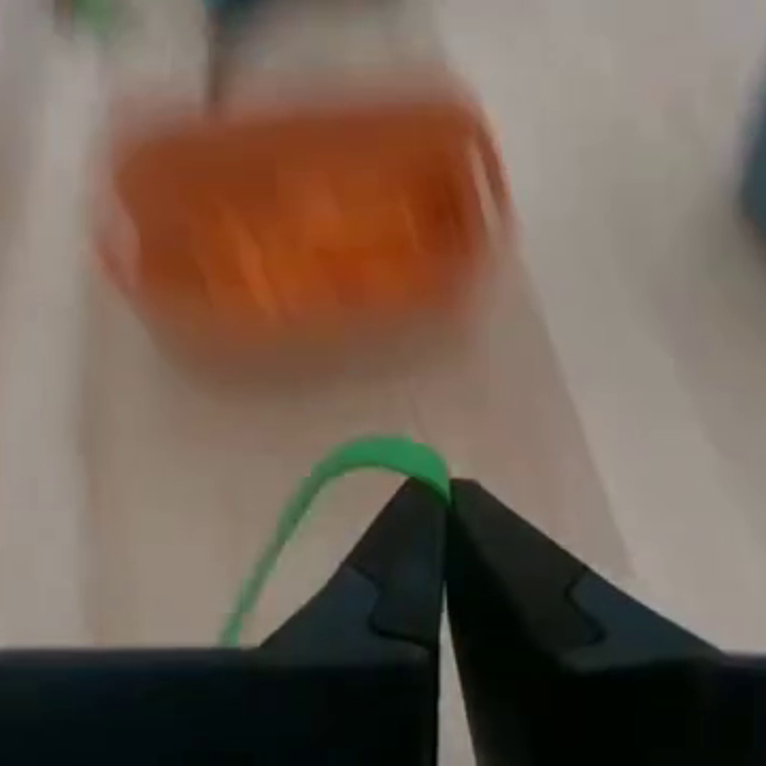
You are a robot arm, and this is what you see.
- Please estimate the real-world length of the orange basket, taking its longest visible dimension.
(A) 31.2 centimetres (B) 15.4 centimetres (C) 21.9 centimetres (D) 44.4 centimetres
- B
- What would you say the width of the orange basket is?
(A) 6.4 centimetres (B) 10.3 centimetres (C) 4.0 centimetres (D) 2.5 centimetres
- B
